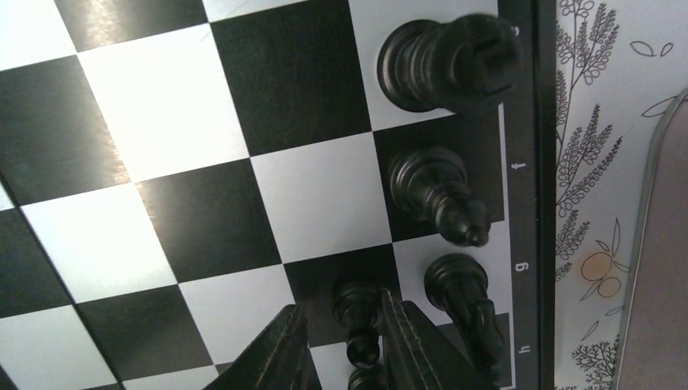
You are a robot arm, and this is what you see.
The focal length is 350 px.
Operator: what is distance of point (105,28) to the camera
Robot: Depth: 7.8 centimeters.
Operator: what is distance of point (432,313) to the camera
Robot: Depth: 10.6 centimeters.
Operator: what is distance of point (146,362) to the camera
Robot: Depth: 11.1 centimeters.
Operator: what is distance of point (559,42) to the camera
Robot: Depth: 9.6 centimeters.
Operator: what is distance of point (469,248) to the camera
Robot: Depth: 9.9 centimeters.
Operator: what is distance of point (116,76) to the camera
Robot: Depth: 8.1 centimeters.
